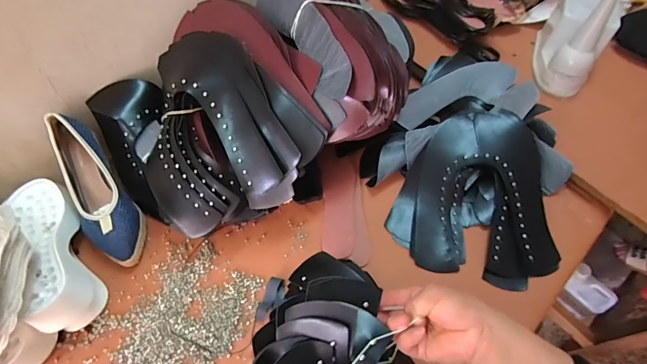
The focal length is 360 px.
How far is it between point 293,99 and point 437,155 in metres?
0.264

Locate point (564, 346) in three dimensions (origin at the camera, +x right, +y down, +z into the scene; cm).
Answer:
(76.0, 51.9, 110.4)

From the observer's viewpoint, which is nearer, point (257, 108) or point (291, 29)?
point (257, 108)

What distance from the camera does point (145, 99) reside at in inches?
22.95

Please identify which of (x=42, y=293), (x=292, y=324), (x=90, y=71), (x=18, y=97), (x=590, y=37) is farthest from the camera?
(x=590, y=37)

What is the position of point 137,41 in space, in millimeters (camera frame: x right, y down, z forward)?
(-288, -217, 574)

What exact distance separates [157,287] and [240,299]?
12.4 cm

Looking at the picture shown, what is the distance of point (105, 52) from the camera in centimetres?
55.0

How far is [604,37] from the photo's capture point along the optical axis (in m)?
0.661

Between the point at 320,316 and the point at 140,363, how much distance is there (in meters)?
0.297

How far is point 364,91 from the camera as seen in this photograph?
0.485 meters

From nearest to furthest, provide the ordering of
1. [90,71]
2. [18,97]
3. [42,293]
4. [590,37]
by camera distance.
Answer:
[42,293] < [18,97] < [90,71] < [590,37]

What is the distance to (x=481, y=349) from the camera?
1.039 feet

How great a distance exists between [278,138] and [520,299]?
0.431 m

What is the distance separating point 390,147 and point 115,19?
45.6cm

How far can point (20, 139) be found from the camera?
0.525m

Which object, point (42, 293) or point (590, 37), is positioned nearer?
point (42, 293)

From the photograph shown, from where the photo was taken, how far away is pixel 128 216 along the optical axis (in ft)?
1.758

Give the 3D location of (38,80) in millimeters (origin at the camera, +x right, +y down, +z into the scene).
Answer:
(-388, -139, 508)

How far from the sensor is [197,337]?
0.486 m

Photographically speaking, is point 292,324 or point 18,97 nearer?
point 292,324

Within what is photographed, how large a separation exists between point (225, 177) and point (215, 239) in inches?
4.84

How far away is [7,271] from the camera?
15.58 inches
